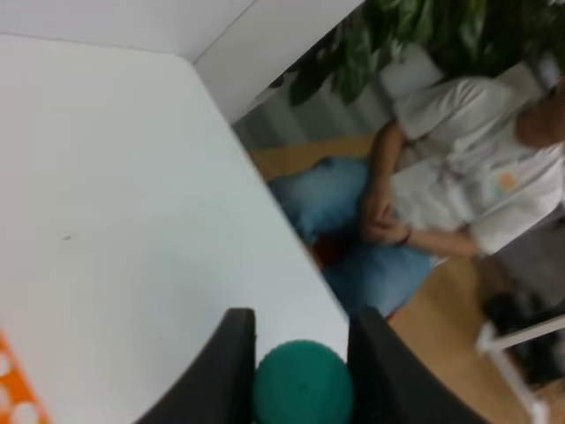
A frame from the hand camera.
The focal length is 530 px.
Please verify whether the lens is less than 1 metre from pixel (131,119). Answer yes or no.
Yes.
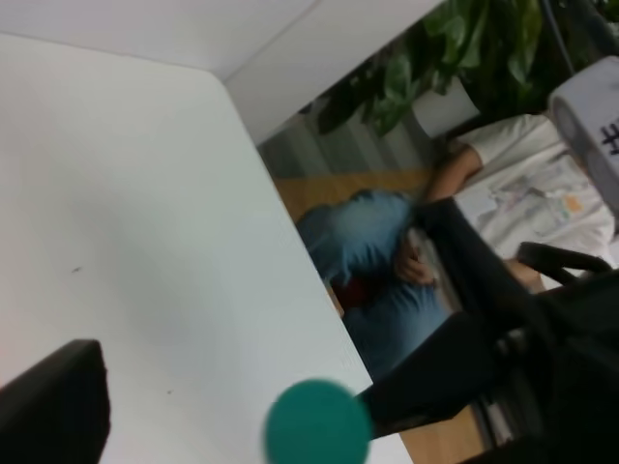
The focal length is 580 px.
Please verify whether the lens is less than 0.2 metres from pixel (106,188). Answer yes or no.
No.
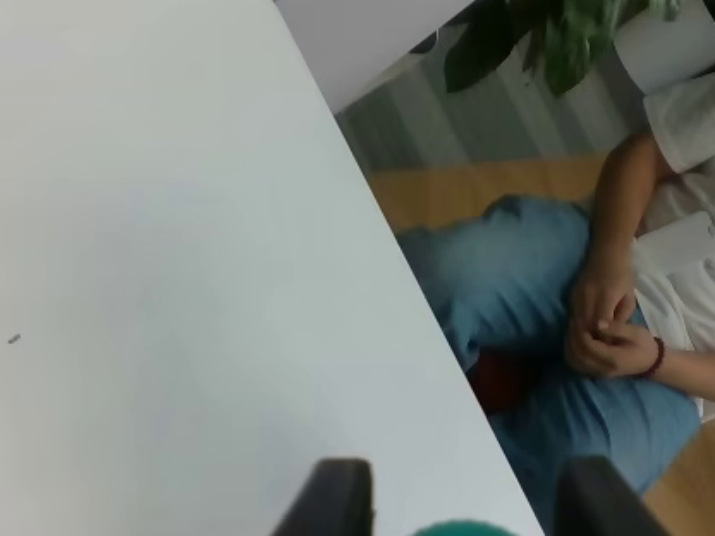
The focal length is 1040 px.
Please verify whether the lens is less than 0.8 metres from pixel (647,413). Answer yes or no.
No.
